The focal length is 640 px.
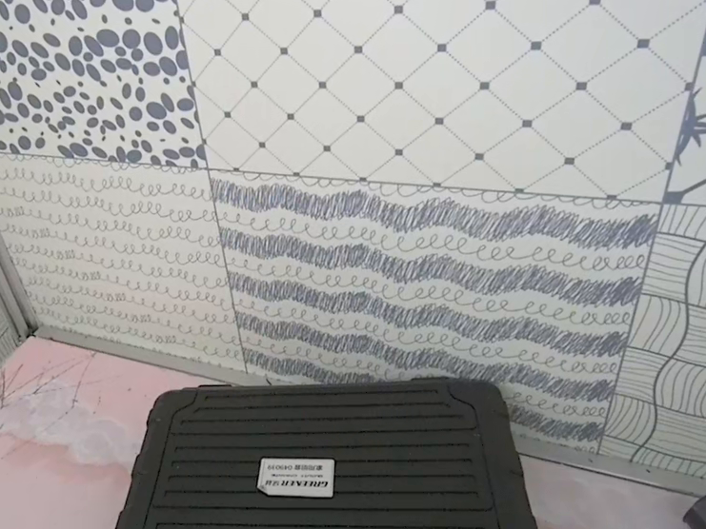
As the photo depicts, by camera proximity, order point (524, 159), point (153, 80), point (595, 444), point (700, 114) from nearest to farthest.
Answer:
point (700, 114) → point (524, 159) → point (153, 80) → point (595, 444)

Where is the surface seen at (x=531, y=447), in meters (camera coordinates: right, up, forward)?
(0.183, -0.187, 0.718)

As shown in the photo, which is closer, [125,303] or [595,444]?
[595,444]

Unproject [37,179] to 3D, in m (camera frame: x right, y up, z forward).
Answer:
(-0.407, 0.103, 0.777)

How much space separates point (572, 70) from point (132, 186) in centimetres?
46.1

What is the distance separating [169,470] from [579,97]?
0.458 metres

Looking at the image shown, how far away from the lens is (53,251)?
0.835 meters

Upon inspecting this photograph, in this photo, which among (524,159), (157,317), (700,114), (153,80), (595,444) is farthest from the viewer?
(157,317)

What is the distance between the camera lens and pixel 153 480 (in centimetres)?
57.6

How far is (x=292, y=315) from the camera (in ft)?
2.455

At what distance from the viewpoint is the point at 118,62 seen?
25.66 inches

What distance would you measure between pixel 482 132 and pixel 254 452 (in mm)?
336

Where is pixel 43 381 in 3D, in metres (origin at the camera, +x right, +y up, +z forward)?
(-0.430, -0.150, 0.813)

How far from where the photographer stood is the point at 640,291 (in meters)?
0.604

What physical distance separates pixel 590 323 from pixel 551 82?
0.214 meters

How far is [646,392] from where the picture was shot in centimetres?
65.5

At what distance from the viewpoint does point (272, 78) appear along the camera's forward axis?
23.95 inches

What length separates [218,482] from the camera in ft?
1.879

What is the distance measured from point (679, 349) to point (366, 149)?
320 mm

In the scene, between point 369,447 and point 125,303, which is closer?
point 369,447

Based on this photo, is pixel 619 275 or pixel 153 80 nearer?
pixel 619 275

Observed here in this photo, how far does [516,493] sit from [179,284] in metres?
0.451

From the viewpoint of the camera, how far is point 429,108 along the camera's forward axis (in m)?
0.580
